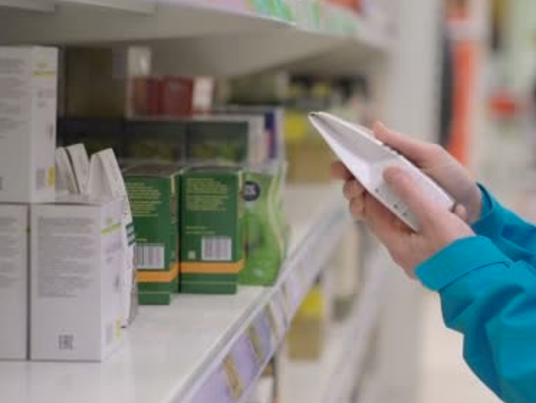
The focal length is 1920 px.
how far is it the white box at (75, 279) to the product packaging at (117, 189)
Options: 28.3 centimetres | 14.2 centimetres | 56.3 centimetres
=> 14.2 centimetres
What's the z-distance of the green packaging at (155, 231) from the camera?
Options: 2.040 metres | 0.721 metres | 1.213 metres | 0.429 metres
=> 2.040 metres
